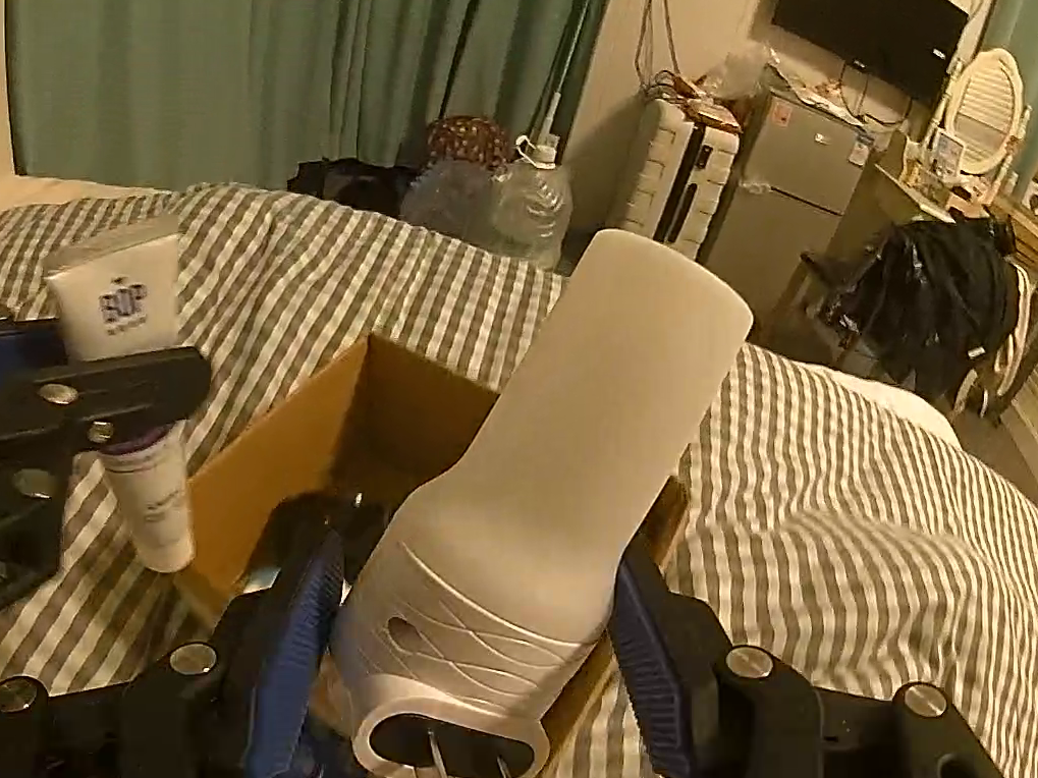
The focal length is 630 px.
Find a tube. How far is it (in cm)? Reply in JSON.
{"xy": [121, 306], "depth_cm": 12.4}
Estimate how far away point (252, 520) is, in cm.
35.6
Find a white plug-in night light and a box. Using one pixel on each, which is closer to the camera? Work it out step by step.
White plug-in night light: pixel (554, 468), depth ≈ 9.6 cm
Box: pixel (259, 468), depth ≈ 34.2 cm
Compare the depths: 9.6 < 34.2
Closer: white plug-in night light
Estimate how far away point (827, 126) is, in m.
1.650
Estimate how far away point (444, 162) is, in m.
2.121
